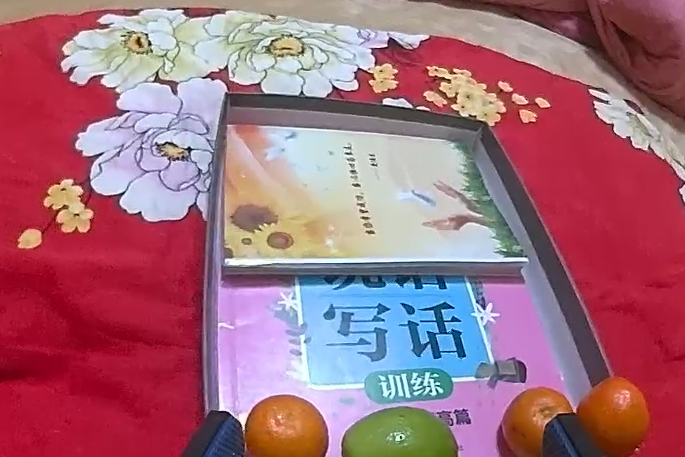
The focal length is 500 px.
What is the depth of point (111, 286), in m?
0.251
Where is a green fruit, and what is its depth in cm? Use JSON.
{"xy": [400, 451], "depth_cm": 21.0}
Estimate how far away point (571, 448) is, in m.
0.099
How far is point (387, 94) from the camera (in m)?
0.443
